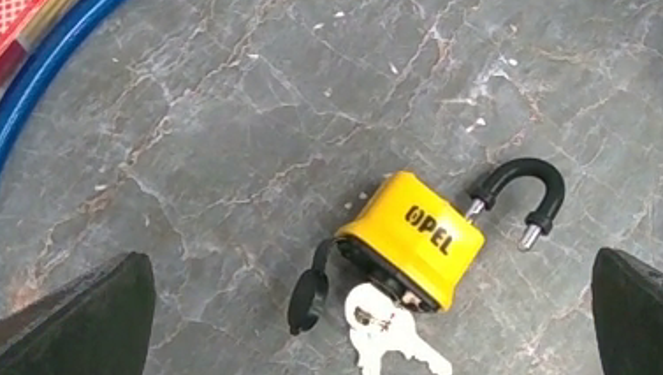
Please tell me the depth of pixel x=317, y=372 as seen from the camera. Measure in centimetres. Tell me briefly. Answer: Looks like 30.0 centimeters.
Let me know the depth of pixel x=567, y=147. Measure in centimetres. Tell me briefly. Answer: I'd estimate 32.6 centimeters.
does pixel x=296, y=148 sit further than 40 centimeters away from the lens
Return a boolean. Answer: false
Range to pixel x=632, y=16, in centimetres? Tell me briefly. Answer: Depth: 33.9 centimeters.
